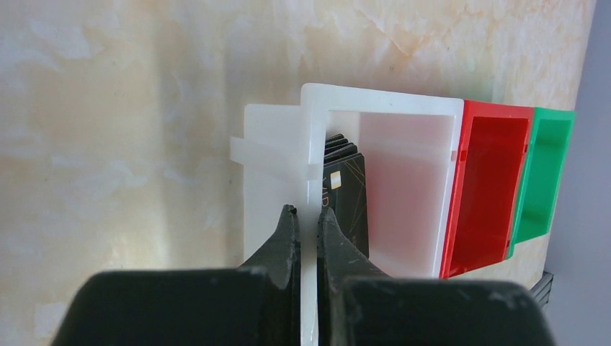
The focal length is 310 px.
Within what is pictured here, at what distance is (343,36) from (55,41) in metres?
0.165

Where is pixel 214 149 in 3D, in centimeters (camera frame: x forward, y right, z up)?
(18.2, -5.6, 1.4)

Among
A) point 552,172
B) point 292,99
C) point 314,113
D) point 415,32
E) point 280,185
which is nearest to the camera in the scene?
point 314,113

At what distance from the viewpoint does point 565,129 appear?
33.7 cm

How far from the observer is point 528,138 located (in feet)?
0.881

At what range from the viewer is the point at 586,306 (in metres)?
0.692

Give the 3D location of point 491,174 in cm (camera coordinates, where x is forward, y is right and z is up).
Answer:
(28.8, 16.8, -0.1)

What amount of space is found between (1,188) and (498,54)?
1.454 feet

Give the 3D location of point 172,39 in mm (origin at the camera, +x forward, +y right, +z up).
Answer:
(157, -70, 68)

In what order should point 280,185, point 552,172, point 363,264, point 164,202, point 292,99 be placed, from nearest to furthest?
point 363,264 → point 280,185 → point 164,202 → point 292,99 → point 552,172

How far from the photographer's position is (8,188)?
0.131m

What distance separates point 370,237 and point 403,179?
5.5 centimetres

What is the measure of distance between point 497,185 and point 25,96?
0.334 meters

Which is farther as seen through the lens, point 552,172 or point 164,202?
point 552,172

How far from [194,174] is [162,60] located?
2.45 inches

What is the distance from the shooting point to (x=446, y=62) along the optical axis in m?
0.301

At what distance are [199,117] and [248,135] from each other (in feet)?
0.092

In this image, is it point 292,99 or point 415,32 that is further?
point 415,32

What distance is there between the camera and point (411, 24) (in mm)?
261

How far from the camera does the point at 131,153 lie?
0.156m

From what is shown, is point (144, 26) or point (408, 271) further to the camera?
point (408, 271)

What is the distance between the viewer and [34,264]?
5.59 inches

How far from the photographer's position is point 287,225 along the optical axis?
4.33 inches
